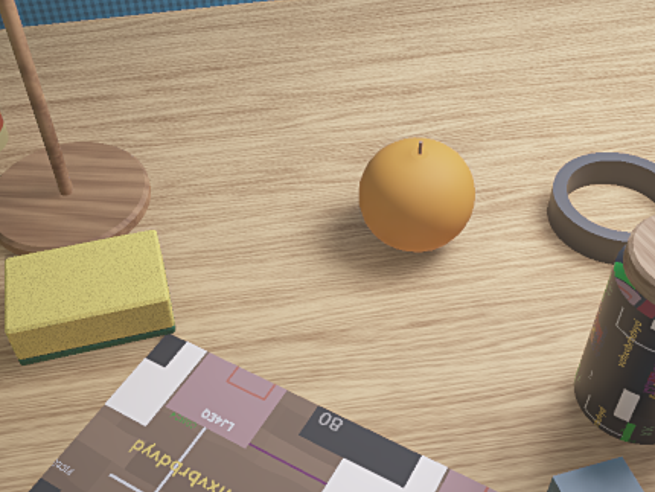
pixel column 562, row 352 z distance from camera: 54.1 cm
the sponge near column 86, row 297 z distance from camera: 52.9 cm
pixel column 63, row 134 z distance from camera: 70.5 cm
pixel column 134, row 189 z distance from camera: 63.5 cm
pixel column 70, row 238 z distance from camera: 59.9 cm
